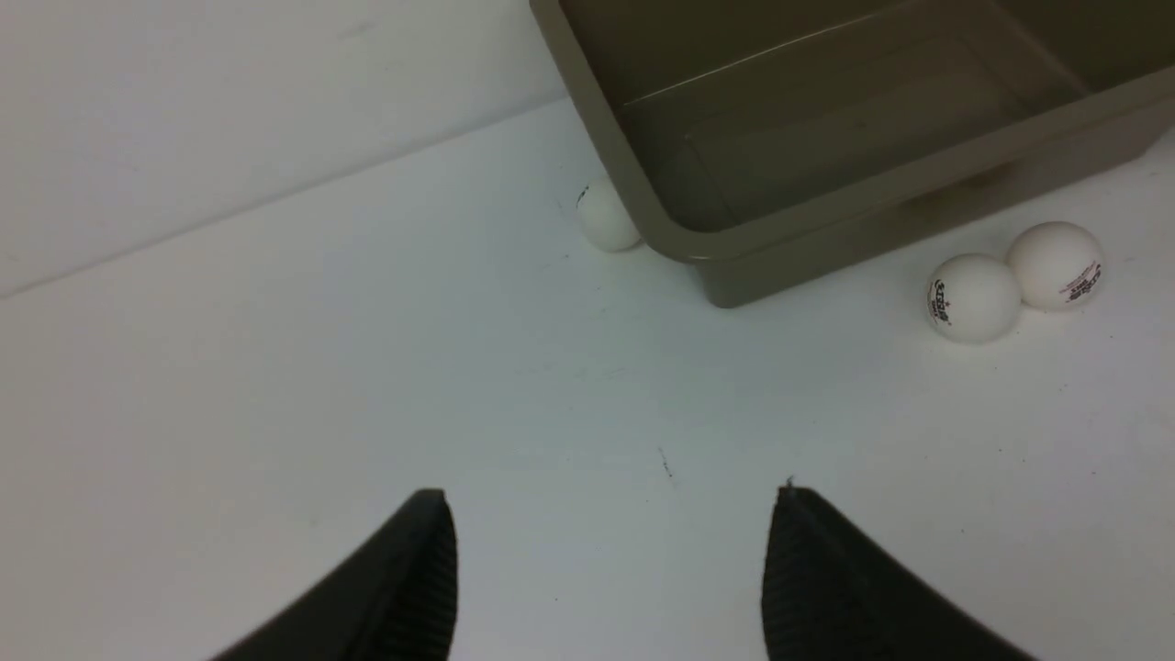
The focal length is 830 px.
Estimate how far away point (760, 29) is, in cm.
50.8
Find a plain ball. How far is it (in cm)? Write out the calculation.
Location: (606, 223)
Edge pixels: (586, 187), (619, 250)
Size in pixels = sqrt((619 - 586)**2 + (250 - 187)**2) = 71 px
True size ~ 3.8 cm
Depth = focal length * true size / size in pixels = 830 * 3.8 / 71 = 44.4 cm
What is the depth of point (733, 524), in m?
0.364
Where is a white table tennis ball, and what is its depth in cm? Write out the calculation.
Location: (973, 290)
Edge pixels: (973, 254), (973, 342)
Size in pixels = 342 - 254 = 88 px
True size ~ 4.0 cm
Depth = focal length * true size / size in pixels = 830 * 4.0 / 88 = 37.7 cm
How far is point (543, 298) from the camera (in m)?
0.449
